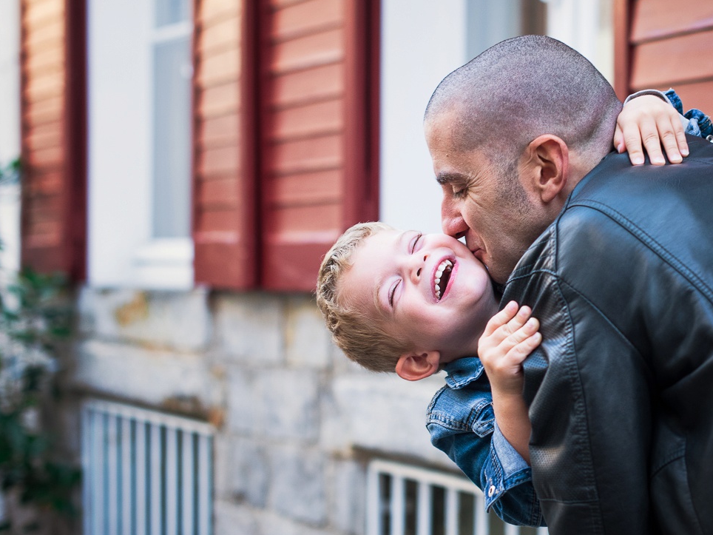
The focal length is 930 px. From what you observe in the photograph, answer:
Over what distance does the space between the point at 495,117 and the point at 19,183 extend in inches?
213

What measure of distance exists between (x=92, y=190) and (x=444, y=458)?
3.41 meters

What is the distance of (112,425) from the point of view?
18.9 ft

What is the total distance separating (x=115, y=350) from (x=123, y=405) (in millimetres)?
358

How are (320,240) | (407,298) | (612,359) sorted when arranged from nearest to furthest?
(612,359)
(407,298)
(320,240)

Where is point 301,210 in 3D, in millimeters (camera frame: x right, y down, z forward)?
(-251, -260, 4273)

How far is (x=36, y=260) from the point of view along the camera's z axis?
6252 millimetres

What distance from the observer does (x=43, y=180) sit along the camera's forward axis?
6236 millimetres

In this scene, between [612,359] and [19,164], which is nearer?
[612,359]

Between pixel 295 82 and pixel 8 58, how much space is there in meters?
3.30

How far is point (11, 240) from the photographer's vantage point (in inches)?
266

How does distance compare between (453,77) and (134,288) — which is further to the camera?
(134,288)

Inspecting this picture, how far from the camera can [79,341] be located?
231 inches

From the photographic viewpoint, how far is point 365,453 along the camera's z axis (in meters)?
3.98

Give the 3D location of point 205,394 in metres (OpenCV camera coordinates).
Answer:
(-0.78, 0.65, 4.81)

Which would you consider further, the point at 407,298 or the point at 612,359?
the point at 407,298

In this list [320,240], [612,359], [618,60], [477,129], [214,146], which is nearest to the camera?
[612,359]

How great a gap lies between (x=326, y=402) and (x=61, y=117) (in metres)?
3.02

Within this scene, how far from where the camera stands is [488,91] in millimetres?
1555

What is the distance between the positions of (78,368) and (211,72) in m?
2.17

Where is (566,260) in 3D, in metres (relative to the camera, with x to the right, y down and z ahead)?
(0.28, -0.01, 1.21)

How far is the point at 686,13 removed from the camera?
108 inches

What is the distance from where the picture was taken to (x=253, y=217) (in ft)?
14.7
